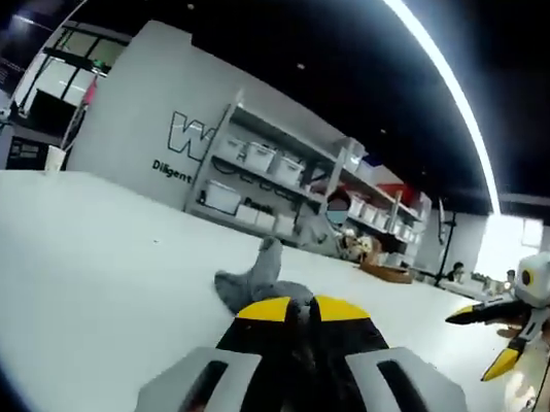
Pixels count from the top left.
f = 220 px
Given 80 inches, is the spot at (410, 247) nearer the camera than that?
nope
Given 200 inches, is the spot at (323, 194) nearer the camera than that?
yep
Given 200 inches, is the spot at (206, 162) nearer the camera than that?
yep
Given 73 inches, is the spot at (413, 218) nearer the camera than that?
nope
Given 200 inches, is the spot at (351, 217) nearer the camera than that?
yep
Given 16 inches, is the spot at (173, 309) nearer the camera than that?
yep
